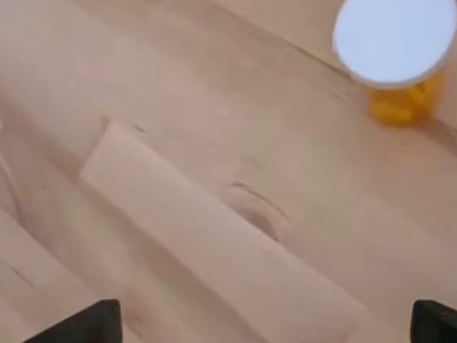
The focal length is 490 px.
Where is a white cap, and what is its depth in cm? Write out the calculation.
Pixel: (395, 32)
Endpoints: (344, 1), (445, 52)
Apparent size = √((445 - 344)² + (52 - 1)²) = 113 px
Real size ≈ 4.4 cm
Depth = focal length · real size / apparent size = 490 · 4.4 / 113 = 19.1 cm
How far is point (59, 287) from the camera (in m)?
0.31
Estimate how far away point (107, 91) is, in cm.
31.0
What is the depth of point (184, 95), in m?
0.29
